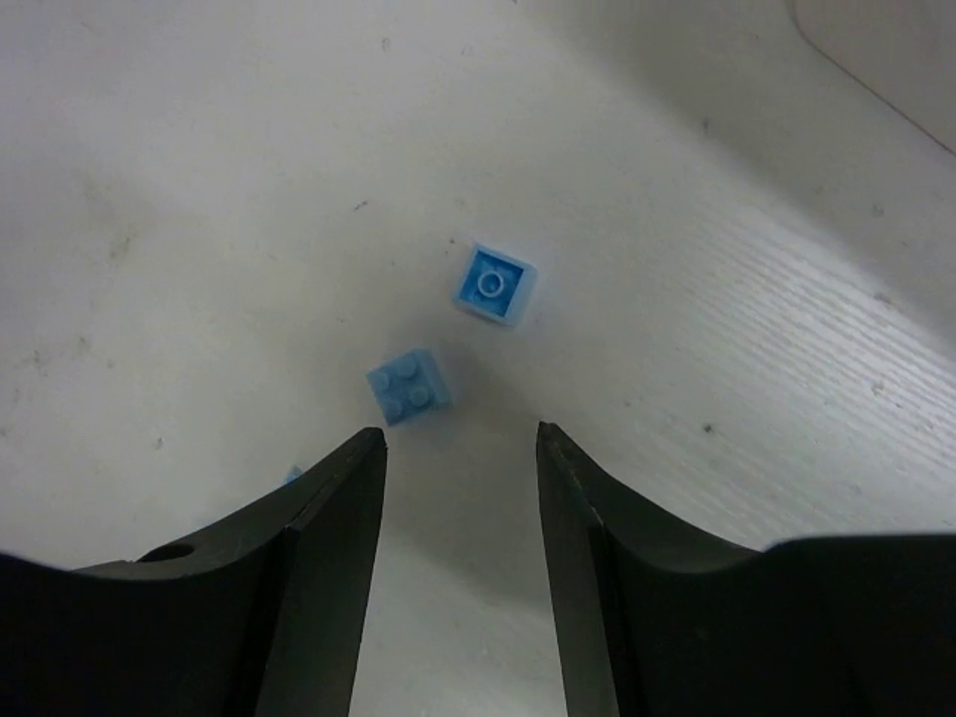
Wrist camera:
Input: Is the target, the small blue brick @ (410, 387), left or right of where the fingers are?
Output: Left.
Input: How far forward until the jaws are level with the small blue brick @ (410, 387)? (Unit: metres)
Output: About 0.014m.
